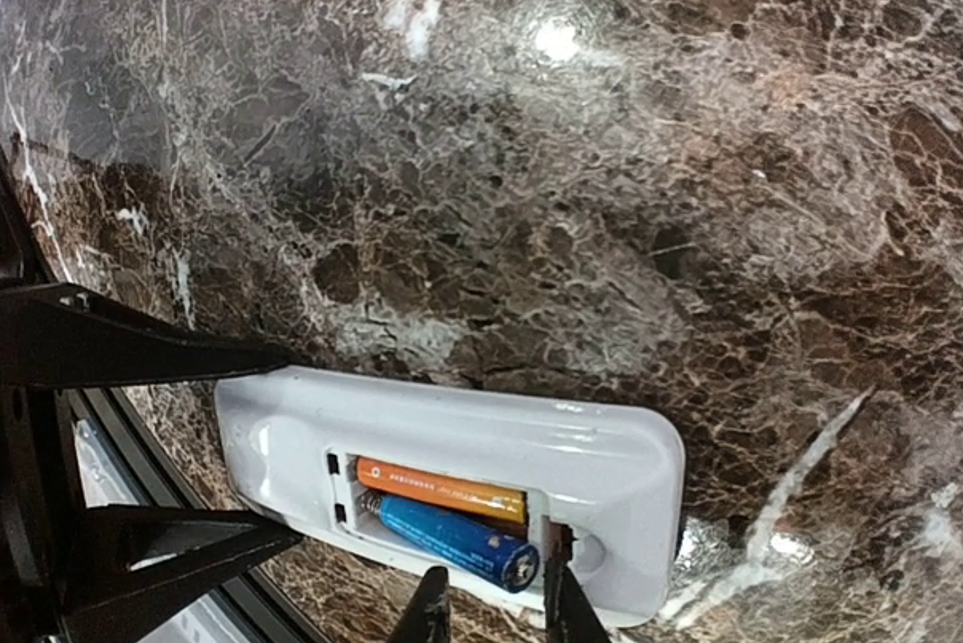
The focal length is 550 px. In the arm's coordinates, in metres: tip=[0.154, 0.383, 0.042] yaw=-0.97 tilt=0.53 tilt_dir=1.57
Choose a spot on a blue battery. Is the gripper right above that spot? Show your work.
Blue battery: at (480, 549)
Spot straight below the gripper: (519, 560)
Offset right in the image ≈ -0.007 m
Offset up in the image ≈ 0.002 m
Image right, in the arm's axes = (cos(yaw), sin(yaw)) = (cos(-0.97), sin(-0.97)) = (0.565, -0.825)
Image up, in the arm's axes = (-sin(yaw), cos(yaw)) = (0.825, 0.565)
Move = offset right * image right + offset up * image up = -0.007 * (0.565, -0.825) + 0.002 * (0.825, 0.565) = (-0.002, 0.007) m
Goal = tip + move = (0.154, 0.383) + (-0.002, 0.007) = (0.152, 0.390) m
Distance to move = sqrt((-0.002)^2 + 0.007^2) = 0.007 m
Lined up (within 0.02 m)? 0.007 < 0.02, so yes
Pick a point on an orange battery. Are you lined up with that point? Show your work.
Orange battery: at (498, 501)
Spot straight below the gripper: (519, 560)
Offset right in the image ≈ -0.005 m
Offset up in the image ≈ 0.012 m
Image right, in the arm's axes = (cos(yaw), sin(yaw)) = (cos(-0.97), sin(-0.97)) = (0.565, -0.825)
Image up, in the arm's axes = (-sin(yaw), cos(yaw)) = (0.825, 0.565)
Move = offset right * image right + offset up * image up = -0.005 * (0.565, -0.825) + 0.012 * (0.825, 0.565) = (0.007, 0.011) m
Goal = tip + move = (0.154, 0.383) + (0.007, 0.011) = (0.161, 0.394) m
Distance to move = sqrt(0.007^2 + 0.011^2) = 0.013 m
Lined up (within 0.02 m)? 0.013 < 0.02, so yes
